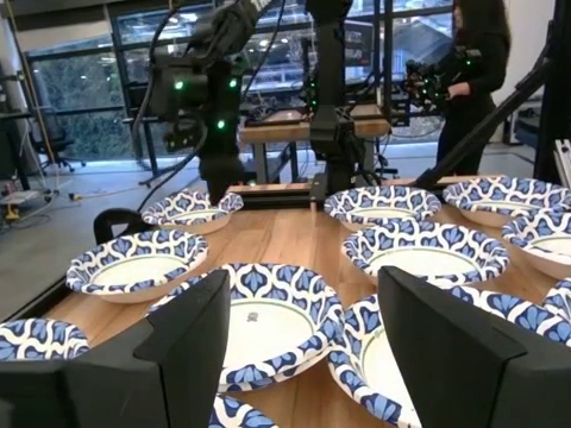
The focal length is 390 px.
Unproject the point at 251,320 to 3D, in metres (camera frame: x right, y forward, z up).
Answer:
(-0.036, 0.400, -0.111)

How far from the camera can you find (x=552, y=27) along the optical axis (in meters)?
0.643

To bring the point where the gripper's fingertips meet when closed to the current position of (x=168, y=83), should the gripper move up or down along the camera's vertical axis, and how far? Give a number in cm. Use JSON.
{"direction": "up", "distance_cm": 18.3}

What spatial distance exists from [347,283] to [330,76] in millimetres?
383

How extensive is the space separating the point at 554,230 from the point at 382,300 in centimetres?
54.7

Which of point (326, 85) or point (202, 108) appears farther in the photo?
point (326, 85)

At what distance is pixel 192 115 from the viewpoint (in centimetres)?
52.6

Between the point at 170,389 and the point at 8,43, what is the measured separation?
16.988 ft

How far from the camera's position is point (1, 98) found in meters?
3.867

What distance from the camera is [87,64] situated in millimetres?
4058

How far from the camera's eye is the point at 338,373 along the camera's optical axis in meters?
0.280

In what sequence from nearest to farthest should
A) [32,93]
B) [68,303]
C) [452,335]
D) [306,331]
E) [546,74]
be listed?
[452,335] < [306,331] < [68,303] < [546,74] < [32,93]

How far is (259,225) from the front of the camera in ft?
2.269

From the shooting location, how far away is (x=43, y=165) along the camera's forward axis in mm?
4082

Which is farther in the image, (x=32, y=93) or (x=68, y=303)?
(x=32, y=93)

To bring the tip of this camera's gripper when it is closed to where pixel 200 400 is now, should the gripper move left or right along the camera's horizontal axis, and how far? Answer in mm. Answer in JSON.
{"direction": "left", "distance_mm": 22}

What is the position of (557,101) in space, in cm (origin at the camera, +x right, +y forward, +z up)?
(45.7, 66.8, 18.9)

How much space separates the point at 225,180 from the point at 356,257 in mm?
208

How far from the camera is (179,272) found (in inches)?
17.72

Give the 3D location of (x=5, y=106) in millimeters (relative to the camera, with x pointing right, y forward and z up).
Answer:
(-2957, 3893, 1137)

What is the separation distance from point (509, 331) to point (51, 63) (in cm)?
501.8

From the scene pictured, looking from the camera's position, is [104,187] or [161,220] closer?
[161,220]

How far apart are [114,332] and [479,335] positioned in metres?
0.423

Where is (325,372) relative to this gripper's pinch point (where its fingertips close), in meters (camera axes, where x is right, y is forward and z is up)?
(0.030, 0.224, -0.118)

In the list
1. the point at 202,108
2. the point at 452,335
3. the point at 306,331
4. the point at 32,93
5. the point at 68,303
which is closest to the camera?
the point at 452,335

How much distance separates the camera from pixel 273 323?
393mm

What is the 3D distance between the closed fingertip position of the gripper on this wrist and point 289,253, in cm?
46.4
